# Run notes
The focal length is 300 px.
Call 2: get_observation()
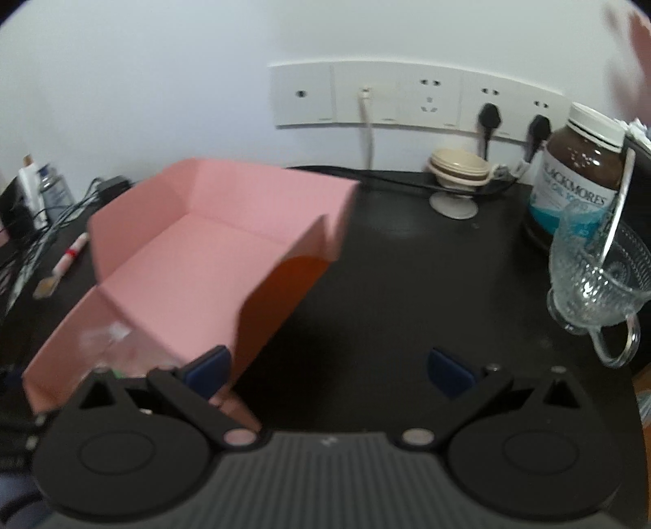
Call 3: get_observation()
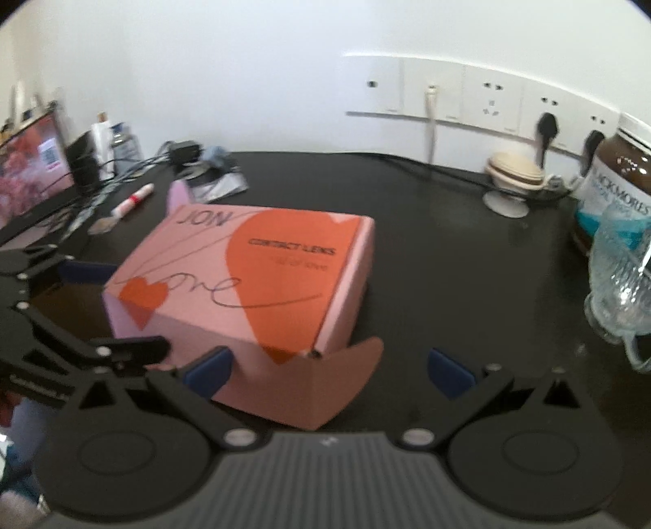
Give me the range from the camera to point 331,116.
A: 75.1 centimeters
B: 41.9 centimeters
B
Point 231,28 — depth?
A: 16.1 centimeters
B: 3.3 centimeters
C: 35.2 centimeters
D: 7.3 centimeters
C
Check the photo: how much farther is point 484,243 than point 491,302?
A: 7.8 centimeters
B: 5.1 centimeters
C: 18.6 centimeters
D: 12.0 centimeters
B
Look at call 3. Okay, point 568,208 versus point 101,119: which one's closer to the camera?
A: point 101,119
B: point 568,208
B
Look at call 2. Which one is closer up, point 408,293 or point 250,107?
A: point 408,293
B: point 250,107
A
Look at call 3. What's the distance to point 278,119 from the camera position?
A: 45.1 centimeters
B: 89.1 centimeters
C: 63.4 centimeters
A
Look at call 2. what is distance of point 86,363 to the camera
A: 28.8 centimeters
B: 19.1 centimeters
B
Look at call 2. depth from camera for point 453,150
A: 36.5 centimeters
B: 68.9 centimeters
A
